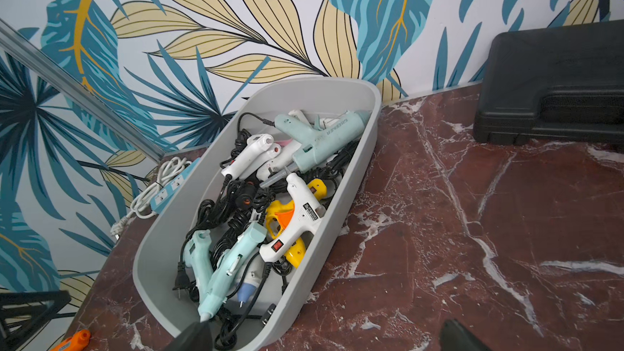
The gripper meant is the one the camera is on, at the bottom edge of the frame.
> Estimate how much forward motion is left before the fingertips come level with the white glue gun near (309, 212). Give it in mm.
Approx. 249 millimetres.
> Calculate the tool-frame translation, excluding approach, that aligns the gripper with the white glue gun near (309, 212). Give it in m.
Left by 0.024 metres, down by 0.092 metres.
